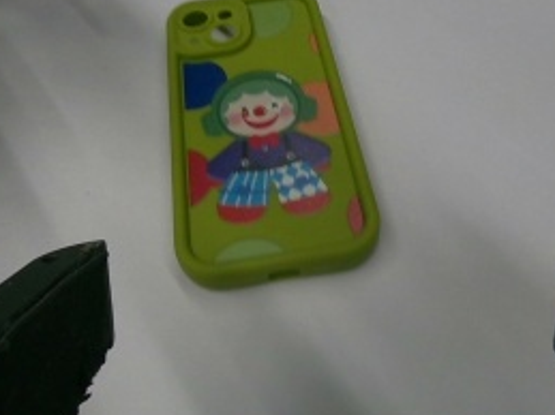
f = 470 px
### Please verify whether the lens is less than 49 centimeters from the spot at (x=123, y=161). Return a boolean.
true

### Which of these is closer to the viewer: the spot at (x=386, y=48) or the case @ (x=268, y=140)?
the case @ (x=268, y=140)

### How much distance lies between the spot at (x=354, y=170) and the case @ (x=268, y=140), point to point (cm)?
3.7 centimeters

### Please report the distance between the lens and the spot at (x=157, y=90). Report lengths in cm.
22.4 centimeters

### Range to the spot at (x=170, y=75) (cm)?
21.4 centimeters

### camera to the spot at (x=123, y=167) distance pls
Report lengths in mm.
202 millimeters

